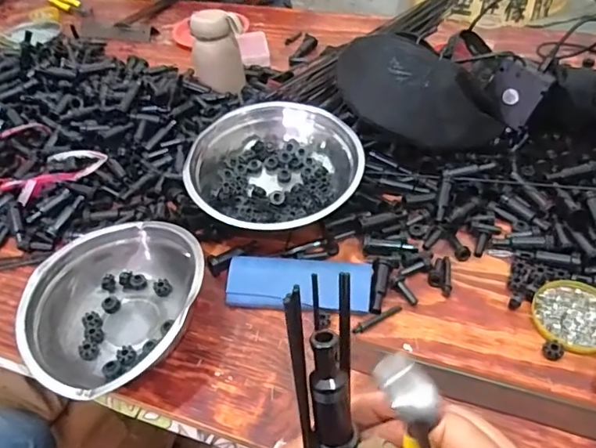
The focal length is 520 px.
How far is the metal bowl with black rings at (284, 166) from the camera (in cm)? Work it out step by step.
Opposite edges: (183, 166), (365, 166)
Physical size ≈ 23.7 cm
Size in pixels = 365 − 183 = 182 px
Depth = focal length × physical size / size in pixels = 520 × 23.7 / 182 = 67.7 cm
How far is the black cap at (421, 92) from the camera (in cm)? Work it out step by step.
Opposite edges: (339, 56), (500, 134)
Physical size ≈ 24.5 cm
Size in pixels = √((500 − 339)² + (134 − 56)²) = 179 px
Depth = focal length × physical size / size in pixels = 520 × 24.5 / 179 = 71.2 cm
